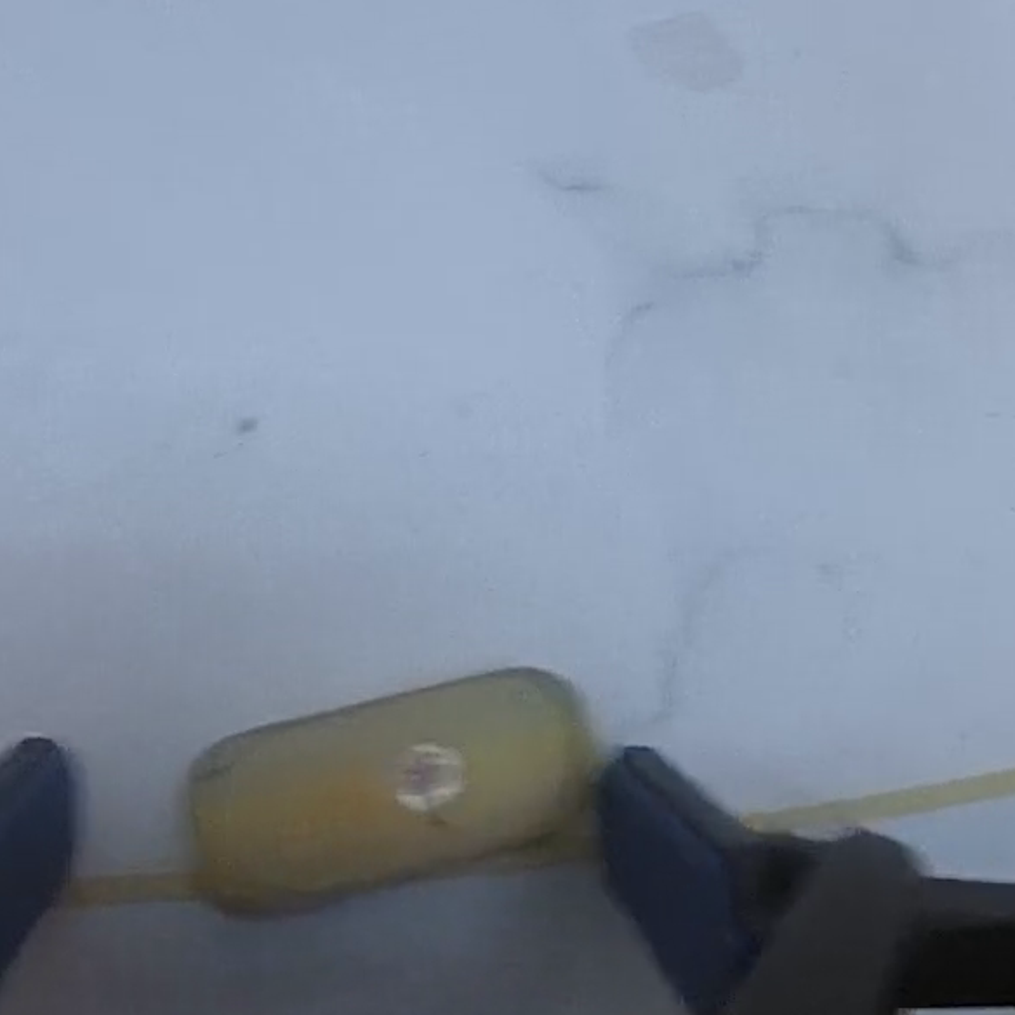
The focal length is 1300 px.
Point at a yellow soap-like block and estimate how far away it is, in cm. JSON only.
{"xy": [386, 791], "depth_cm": 15.3}
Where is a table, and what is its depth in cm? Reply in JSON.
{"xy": [197, 66], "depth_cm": 21.1}
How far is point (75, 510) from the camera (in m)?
0.182
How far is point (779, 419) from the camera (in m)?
0.197
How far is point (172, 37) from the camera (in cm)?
21.2
